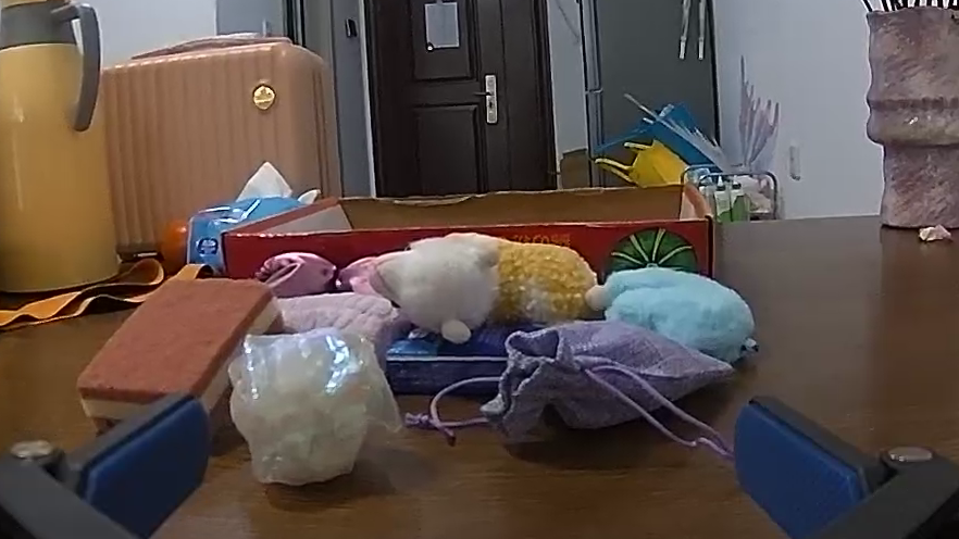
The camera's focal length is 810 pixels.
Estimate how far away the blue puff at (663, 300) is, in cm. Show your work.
Actual span ≈ 8.8 cm
Endpoints: (604, 280), (755, 333)
Apparent span = sqrt((755 - 604)^2 + (333 - 280)^2) = 160 px
Depth = focal length * actual span / apparent span = 810 * 8.8 / 160 = 44.6 cm
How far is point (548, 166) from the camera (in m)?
5.042
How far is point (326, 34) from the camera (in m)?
4.498
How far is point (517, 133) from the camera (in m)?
5.045
